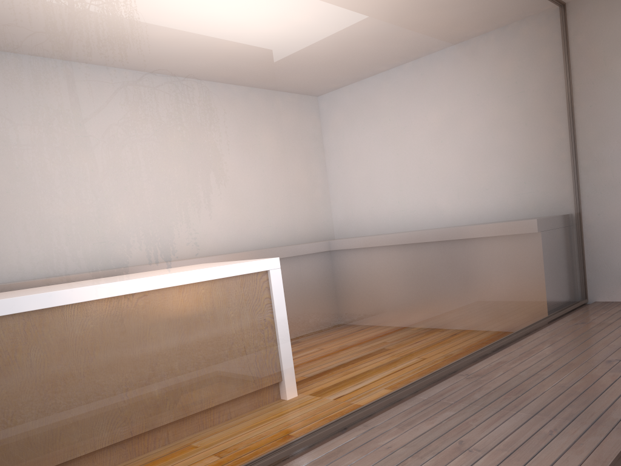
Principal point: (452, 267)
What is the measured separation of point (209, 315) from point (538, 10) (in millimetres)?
3213

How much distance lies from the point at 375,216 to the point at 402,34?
96cm

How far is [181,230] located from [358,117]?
0.97m

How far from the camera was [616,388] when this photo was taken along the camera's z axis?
229cm

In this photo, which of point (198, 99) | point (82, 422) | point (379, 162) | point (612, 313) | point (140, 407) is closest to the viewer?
point (82, 422)

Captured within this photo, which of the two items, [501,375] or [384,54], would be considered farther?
[501,375]

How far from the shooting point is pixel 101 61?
1.53m

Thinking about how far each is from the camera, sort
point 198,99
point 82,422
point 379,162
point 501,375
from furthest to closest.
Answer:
1. point 501,375
2. point 379,162
3. point 198,99
4. point 82,422

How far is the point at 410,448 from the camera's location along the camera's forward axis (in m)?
1.93

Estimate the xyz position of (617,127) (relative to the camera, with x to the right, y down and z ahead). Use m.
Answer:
(1.27, -1.11, 4.02)

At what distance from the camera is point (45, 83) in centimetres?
142

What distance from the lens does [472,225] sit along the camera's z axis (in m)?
3.04

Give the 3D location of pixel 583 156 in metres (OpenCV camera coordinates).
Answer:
(1.05, -0.92, 4.22)

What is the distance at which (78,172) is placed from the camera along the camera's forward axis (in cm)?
147

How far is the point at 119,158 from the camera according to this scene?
5.12 feet

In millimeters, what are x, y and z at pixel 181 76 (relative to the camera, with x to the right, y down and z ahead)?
(-928, -640, 1711)

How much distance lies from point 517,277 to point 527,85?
1.37 m

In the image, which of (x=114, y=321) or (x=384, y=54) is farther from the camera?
(x=384, y=54)

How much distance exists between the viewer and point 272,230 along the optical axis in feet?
6.47

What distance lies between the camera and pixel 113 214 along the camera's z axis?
1542mm

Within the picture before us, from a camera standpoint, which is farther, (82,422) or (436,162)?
(436,162)

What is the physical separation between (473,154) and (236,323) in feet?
5.75

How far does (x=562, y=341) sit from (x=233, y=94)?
2.28 m
